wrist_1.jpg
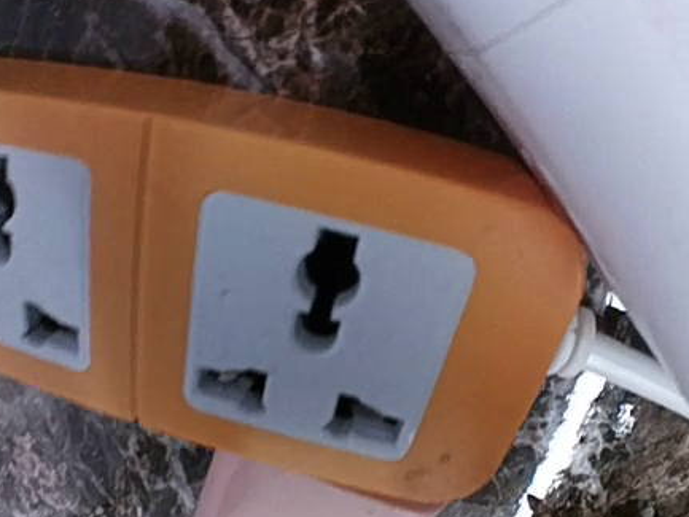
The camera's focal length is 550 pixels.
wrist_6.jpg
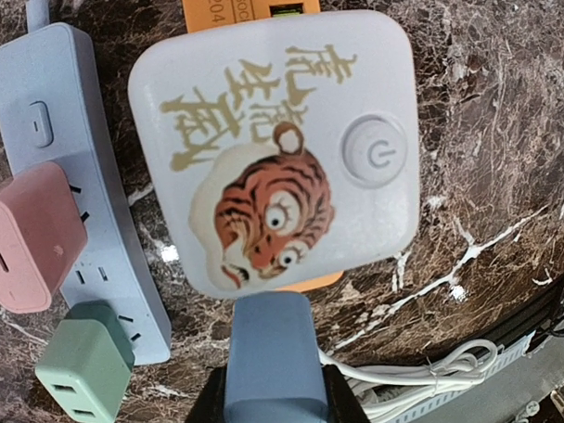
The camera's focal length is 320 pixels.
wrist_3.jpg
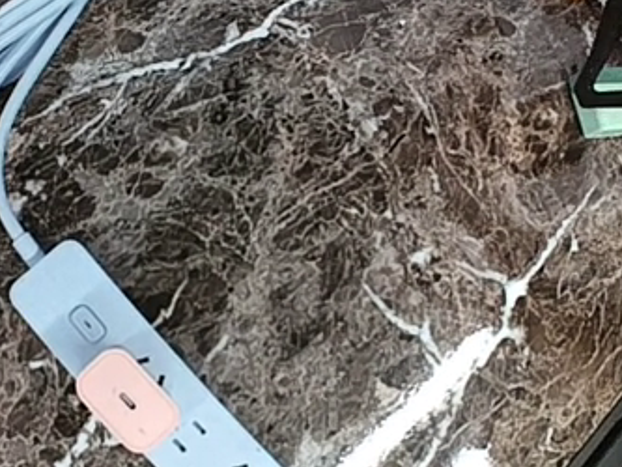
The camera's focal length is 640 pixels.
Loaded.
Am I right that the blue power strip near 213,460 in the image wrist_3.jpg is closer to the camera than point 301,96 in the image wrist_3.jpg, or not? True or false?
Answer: true
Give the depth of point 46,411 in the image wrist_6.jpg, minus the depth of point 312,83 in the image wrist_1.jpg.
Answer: 10.9 centimetres
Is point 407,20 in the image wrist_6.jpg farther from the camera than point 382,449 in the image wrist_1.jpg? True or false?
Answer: true
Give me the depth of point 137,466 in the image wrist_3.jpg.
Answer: about 30.4 centimetres
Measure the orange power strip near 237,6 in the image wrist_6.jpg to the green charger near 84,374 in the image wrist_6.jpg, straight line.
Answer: about 14.8 centimetres
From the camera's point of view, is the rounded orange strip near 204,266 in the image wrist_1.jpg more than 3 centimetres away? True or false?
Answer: true
